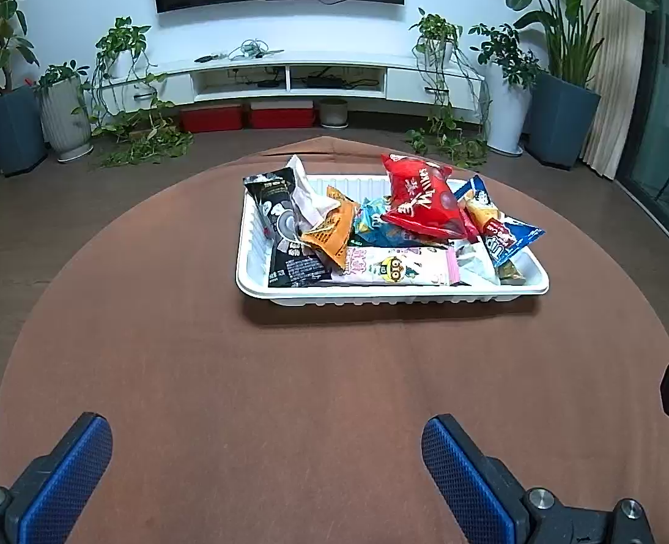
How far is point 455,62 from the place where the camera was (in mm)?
1700

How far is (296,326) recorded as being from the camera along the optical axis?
0.818 feet

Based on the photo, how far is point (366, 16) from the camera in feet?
5.655

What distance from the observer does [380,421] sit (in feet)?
0.655

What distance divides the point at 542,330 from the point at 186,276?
0.932 ft

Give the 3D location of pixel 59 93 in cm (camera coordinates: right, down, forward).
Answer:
(-132.5, -97.5, 139.1)

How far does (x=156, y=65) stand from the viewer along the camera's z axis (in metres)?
1.662

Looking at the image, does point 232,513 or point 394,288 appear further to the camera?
point 394,288

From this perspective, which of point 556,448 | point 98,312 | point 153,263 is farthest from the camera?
point 153,263

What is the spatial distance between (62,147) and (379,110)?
5.749 ft

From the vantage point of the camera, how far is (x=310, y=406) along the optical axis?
203 millimetres

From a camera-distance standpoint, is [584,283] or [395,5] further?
[395,5]

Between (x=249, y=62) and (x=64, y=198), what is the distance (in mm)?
1077

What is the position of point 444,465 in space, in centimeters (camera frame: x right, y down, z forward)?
(3.2, 5.0, 8.9)

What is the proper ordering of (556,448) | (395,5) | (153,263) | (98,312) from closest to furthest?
(556,448)
(98,312)
(153,263)
(395,5)

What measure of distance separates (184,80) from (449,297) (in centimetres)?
184.1

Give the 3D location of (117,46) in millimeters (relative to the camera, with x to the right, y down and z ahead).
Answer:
(-993, -1169, 1412)

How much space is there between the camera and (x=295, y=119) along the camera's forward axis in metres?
1.913

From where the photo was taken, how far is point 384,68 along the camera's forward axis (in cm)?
168.5

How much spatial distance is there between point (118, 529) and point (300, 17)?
2163 millimetres

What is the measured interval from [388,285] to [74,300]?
0.243m

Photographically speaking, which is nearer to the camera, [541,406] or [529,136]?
[541,406]

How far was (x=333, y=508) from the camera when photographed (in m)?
0.157
